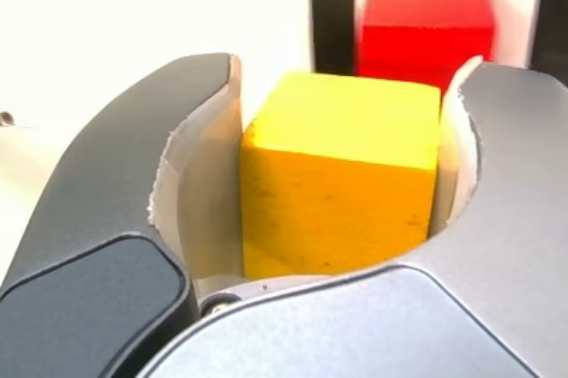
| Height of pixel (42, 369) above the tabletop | 173 mm |
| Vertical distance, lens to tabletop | 202 mm |
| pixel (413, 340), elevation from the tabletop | 164 mm |
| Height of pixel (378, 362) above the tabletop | 167 mm |
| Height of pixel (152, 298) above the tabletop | 162 mm |
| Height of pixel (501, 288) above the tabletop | 155 mm |
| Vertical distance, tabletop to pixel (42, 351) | 171 mm |
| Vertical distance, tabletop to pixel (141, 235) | 154 mm |
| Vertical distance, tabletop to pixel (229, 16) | 0 mm |
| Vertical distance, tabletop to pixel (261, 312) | 164 mm |
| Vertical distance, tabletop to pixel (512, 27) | 0 mm |
